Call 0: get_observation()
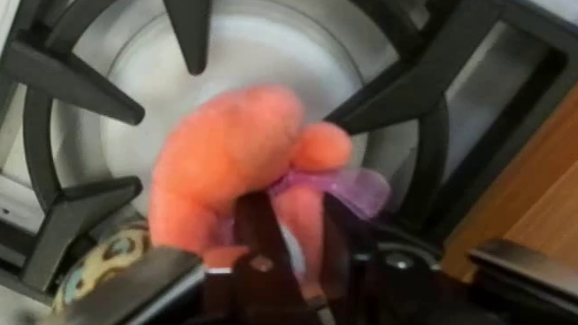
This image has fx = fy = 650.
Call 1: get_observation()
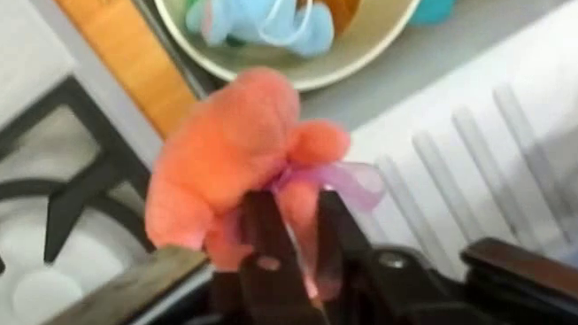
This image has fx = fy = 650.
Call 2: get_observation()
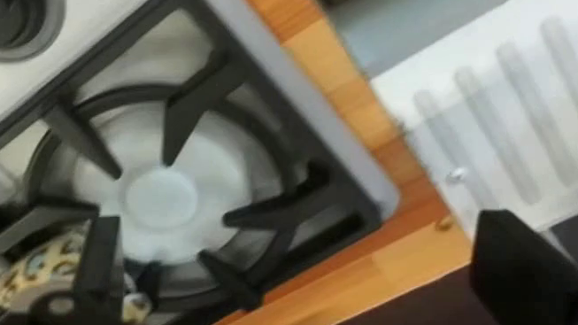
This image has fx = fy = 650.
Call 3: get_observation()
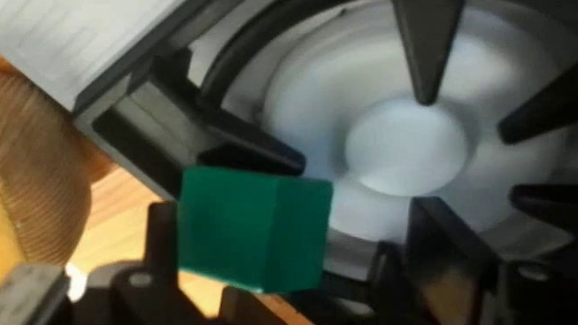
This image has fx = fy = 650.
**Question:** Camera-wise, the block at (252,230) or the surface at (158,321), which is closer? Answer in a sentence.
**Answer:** Of the block at (252,230) and the surface at (158,321), nearest the camera position is the surface at (158,321).

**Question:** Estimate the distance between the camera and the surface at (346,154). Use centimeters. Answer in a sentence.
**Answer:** In camera coordinates, the surface at (346,154) has a depth of 17.6 centimeters.

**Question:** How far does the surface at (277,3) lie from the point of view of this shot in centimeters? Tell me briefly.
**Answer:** The camera depth at the surface at (277,3) is 14.9 centimeters.

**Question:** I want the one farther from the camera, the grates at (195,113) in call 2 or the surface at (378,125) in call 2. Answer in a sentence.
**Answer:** Depth comparison of the grates at (195,113) in call 2 and the surface at (378,125) in call 2: the farther is the surface at (378,125) in call 2.

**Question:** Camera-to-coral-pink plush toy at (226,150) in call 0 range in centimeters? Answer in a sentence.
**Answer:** The coral-pink plush toy at (226,150) in call 0 appears at a camera distance of 15.9 centimeters.

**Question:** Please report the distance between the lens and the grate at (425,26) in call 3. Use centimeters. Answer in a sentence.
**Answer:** The grate at (425,26) in call 3 appears at a camera distance of 13.8 centimeters.

